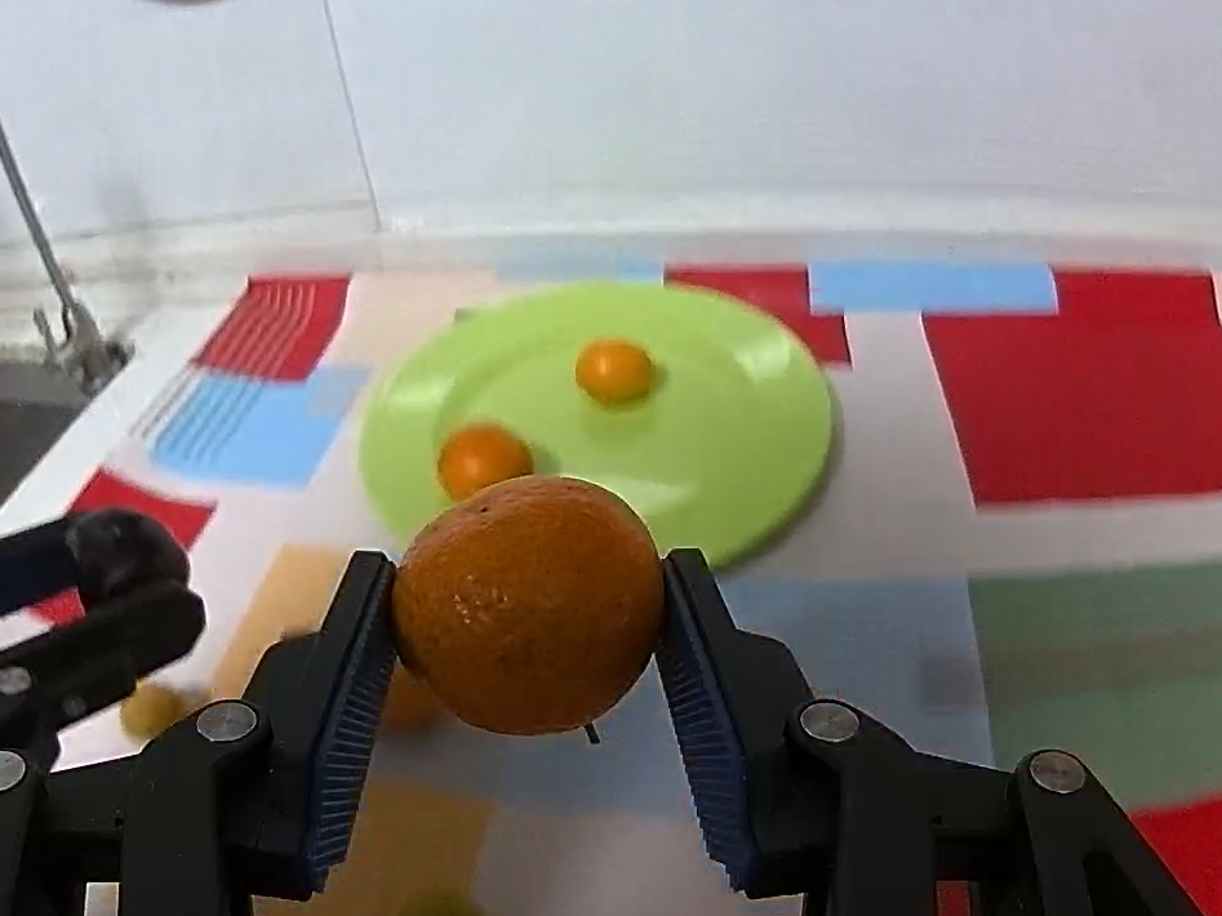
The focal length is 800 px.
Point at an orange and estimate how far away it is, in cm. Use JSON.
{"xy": [530, 596], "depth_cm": 9.7}
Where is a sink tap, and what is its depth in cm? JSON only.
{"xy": [87, 358], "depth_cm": 51.5}
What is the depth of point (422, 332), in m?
0.47
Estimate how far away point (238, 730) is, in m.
0.07
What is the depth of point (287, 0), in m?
0.43
